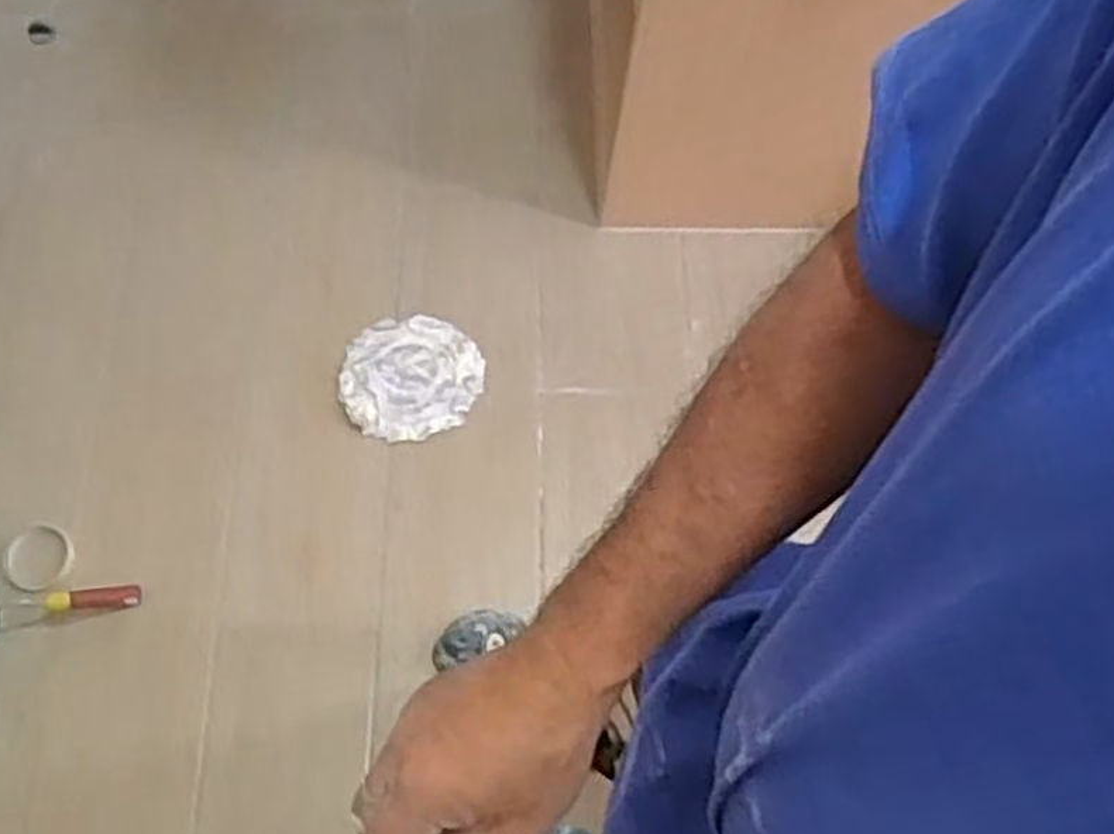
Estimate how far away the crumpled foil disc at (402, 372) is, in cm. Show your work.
Edges: (336, 380), (485, 379)
Actual span ≈ 20.8 cm
Apparent span = √((485 − 336)² + (380 − 379)²) = 149 px
Focal length ≈ 1090 px
Depth = focal length × actual span ÷ apparent span = 1090 × 20.8 ÷ 149 = 152.2 cm
